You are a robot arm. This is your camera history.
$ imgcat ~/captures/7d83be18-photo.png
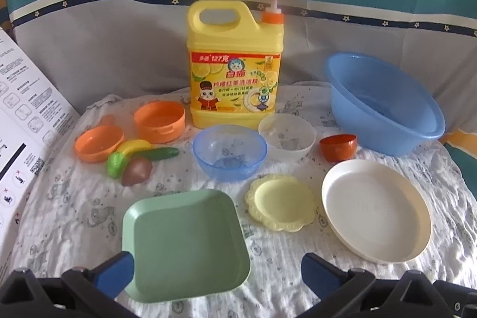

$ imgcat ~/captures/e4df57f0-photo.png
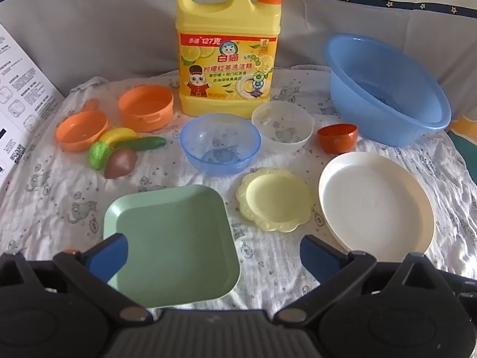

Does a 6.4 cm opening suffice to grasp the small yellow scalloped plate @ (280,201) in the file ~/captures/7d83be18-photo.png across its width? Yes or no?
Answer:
No
